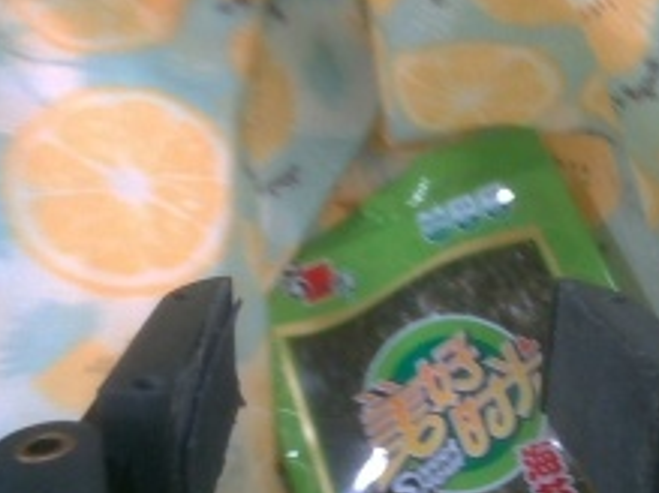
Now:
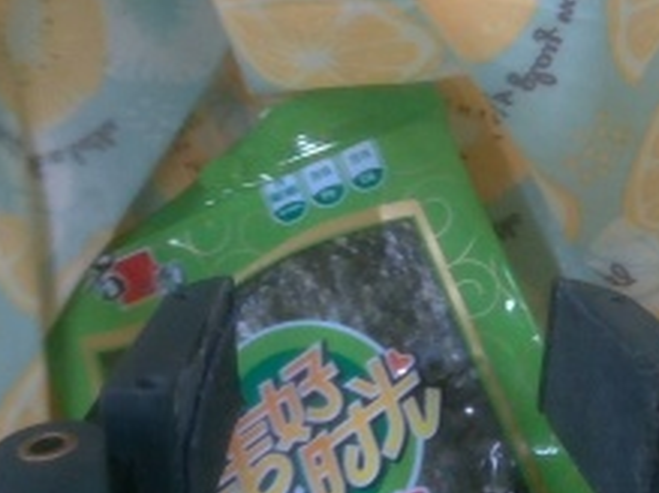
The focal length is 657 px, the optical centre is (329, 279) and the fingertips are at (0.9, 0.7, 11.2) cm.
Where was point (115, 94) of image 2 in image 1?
[299, 145]
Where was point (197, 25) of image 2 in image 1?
[354, 95]
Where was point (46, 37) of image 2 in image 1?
[254, 105]
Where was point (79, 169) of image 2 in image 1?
[274, 201]
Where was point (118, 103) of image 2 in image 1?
[301, 152]
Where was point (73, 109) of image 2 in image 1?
[270, 156]
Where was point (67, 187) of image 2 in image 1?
[268, 213]
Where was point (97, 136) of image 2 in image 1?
[287, 177]
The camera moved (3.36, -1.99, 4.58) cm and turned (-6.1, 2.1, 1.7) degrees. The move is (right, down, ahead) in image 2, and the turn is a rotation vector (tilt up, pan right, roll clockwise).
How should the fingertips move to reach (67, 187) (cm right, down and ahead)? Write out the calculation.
Match in image 1: (268, 213)
Lens distortion: small
With the camera's turn undone = (268, 213) rotated by (6.1, -2.1, -1.7) degrees = (239, 143)
Shift in x = 239 - 67 = 172 px
Pixels from centre = 239 - 329 = -90 px
Depth = (focal length · move right - pixels from centre · move ahead) / shift = (657 · 3.36 - (-90) · 4.58) / 172 = (2207.52 - (-412.2)) / 172 = 2619.72 / 172 = 15.2 cm
Right of the camera = (x - centre x) · depth / focal length = (67 - 329) · 15.2 / 657 = -6.1 cm
Down from the camera = (y - centre y) · depth / focal length = (187 - 279) · 15.2 / 657 = -2.1 cm
From the fingertips = (right, down, depth) - fingertips = (-6.1, -2.1, 15.2) - (0.9, 0.7, 11.2) = (-7.0, -2.8, 4.0) cm
If I closed now, would that point be between the fingertips? no
